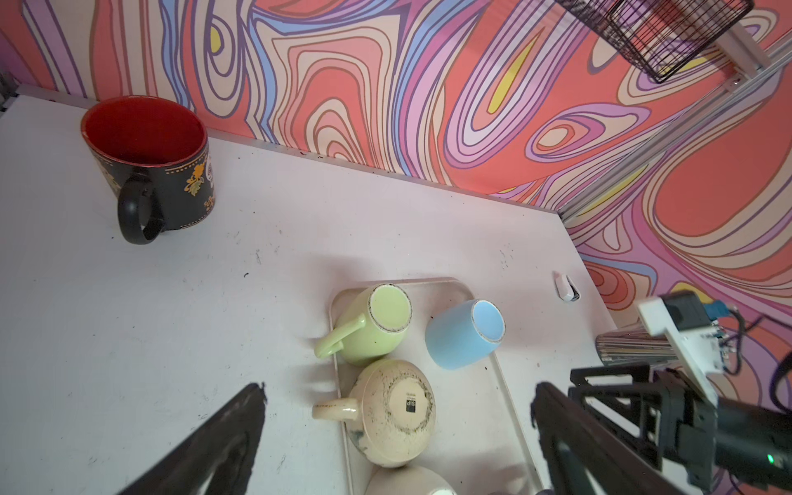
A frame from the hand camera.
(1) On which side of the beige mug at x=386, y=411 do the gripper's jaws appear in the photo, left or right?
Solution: Right.
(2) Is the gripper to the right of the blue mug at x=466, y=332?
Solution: No.
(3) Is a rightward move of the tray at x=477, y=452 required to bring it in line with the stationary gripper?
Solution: No.
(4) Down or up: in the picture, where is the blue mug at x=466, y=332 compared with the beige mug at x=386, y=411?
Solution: Up.
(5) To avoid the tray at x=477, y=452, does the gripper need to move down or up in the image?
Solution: Up.
